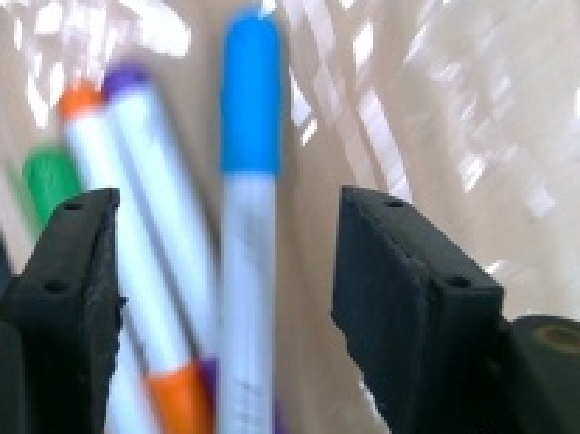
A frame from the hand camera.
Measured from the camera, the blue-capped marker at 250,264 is 18 cm away.
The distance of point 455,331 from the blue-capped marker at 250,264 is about 10 cm.
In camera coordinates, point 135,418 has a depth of 18 cm.
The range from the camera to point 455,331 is 8 cm.
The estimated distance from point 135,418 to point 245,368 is 4 cm.
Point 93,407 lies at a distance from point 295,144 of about 12 cm.
